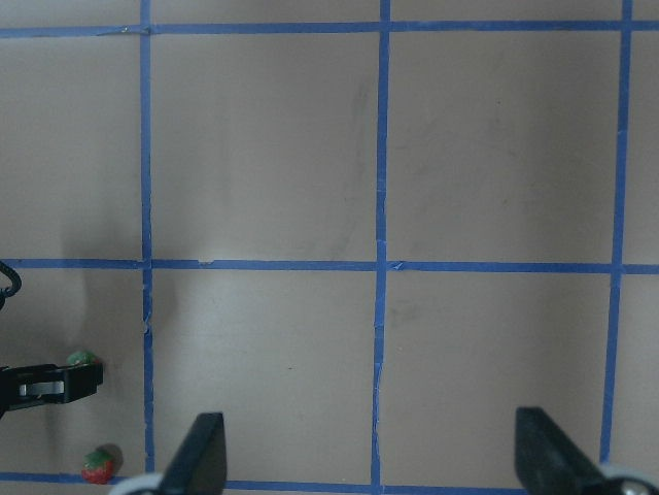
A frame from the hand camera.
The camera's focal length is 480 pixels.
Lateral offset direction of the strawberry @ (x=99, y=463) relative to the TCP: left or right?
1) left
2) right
1
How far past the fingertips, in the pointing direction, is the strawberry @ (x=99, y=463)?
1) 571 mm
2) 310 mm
2
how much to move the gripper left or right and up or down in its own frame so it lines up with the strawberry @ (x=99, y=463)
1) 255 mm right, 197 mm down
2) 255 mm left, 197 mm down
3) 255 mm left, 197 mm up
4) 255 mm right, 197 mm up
2
